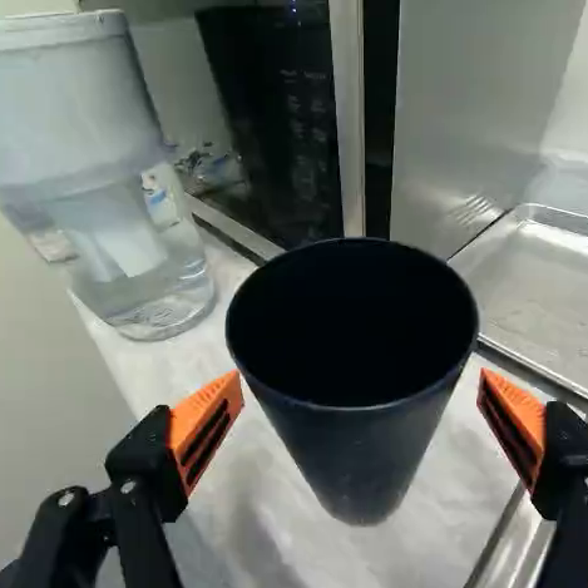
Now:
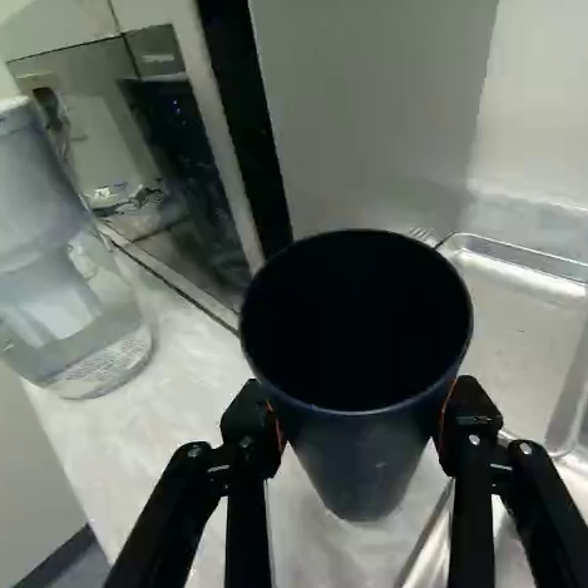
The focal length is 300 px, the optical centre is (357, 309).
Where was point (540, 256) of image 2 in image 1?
out of view
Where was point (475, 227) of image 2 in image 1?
[545, 196]
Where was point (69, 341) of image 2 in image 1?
[137, 280]
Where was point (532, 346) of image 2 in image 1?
out of view
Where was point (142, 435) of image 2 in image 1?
[206, 379]
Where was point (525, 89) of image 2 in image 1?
out of view
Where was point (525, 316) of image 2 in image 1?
out of view
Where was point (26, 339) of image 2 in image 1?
[95, 271]
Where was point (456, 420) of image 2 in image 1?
on the gripper
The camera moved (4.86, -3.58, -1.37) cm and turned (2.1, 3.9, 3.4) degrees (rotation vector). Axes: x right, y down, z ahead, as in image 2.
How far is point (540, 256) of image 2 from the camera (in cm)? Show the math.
In image 1: out of view, so can't triangulate
Estimated depth ≈ 45.1 cm
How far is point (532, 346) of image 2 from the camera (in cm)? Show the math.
In image 1: out of view, so can't triangulate
Estimated depth ≈ 35.0 cm
